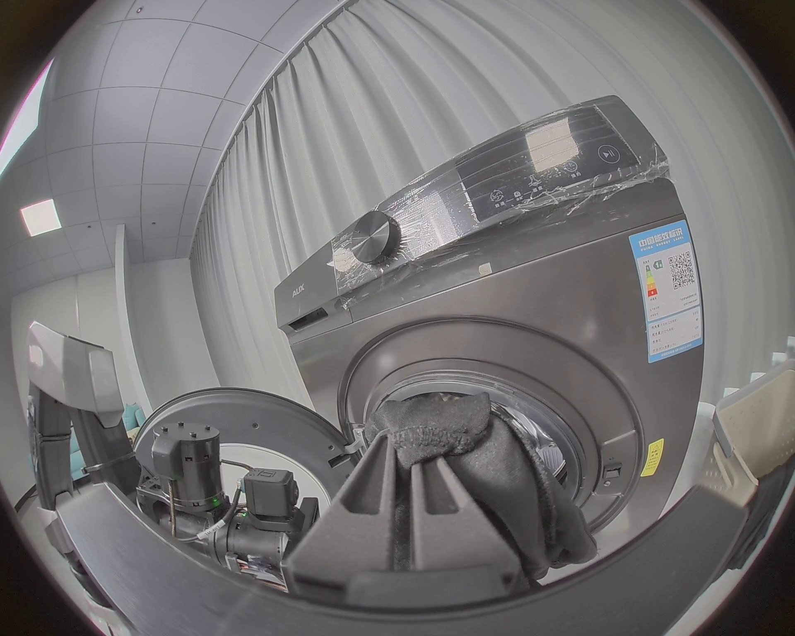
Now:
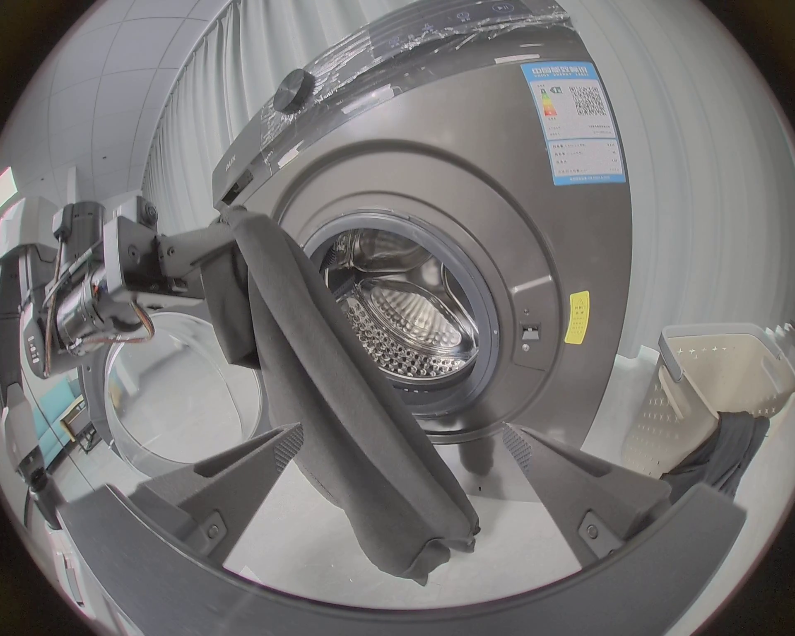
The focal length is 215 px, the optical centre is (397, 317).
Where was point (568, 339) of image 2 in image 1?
[643, 474]
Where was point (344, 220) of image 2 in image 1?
[438, 382]
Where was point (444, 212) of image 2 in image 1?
[544, 384]
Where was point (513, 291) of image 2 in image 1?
[602, 444]
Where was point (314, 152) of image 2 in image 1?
[406, 314]
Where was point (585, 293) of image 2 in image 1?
[661, 440]
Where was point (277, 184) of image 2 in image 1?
[358, 333]
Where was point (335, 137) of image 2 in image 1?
[431, 304]
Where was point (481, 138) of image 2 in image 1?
[588, 321]
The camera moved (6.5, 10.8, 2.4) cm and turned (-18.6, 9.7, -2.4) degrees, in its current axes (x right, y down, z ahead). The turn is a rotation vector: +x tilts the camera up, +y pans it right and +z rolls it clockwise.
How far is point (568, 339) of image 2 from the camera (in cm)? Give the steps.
Same point in image 1: (643, 474)
Lens distortion: too large to triangulate
Depth by eye ≈ 18.0 cm
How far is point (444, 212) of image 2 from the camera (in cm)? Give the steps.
Same point in image 1: (544, 384)
Lens distortion: too large to triangulate
Depth by eye ≈ 19.2 cm
